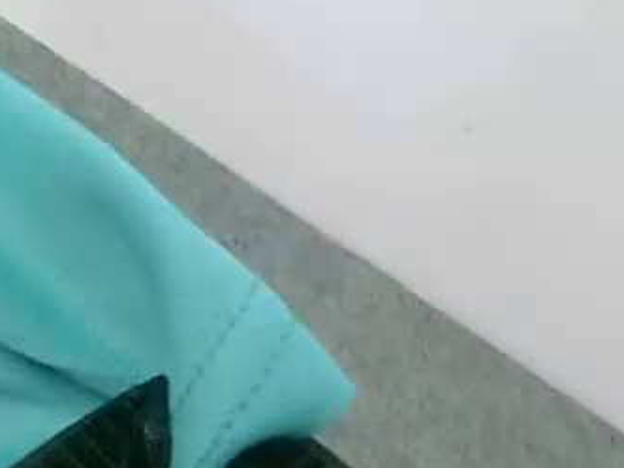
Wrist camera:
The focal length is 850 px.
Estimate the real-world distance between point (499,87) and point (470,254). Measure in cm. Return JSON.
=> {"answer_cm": 12.9}
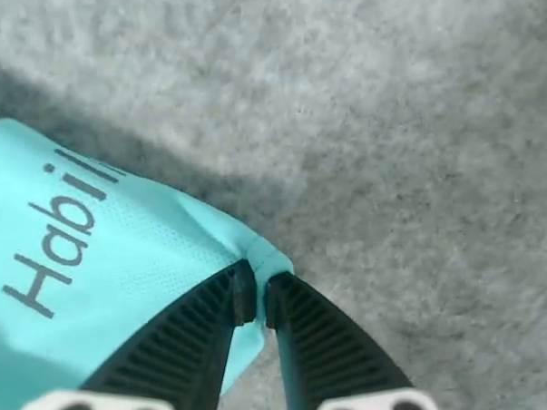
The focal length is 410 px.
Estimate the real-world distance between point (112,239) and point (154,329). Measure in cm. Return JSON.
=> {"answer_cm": 4.7}
